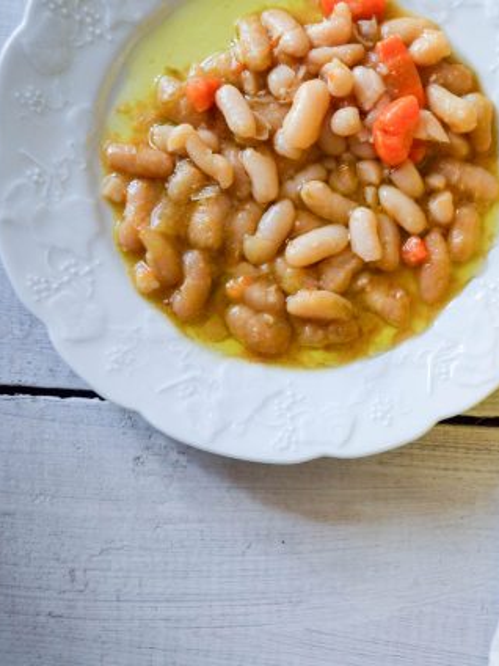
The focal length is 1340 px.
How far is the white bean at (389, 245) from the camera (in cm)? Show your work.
Edge pixels: (388, 216), (387, 271)
True size: about 1.9 cm
Size in the image = sqrt((388 - 387)^2 + (271 - 216)^2) = 55 px
Depth = focal length * true size / size in the image = 1340 * 1.9 / 55 = 46.3 cm
